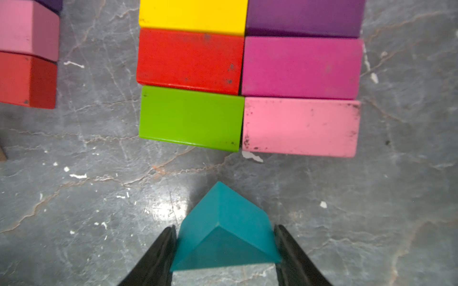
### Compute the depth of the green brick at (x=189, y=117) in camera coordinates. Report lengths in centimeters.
Close to 9.2 cm.

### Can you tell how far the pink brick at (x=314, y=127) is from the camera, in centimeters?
8.6 cm from the camera.

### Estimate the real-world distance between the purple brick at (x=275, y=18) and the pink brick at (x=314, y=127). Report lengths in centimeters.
5.8 cm or so.

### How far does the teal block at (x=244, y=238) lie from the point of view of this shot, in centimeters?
7.1 cm.

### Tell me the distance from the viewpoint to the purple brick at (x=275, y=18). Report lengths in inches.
Roughly 3.3 in from the viewpoint.

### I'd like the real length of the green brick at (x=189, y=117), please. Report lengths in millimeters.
close to 60 mm

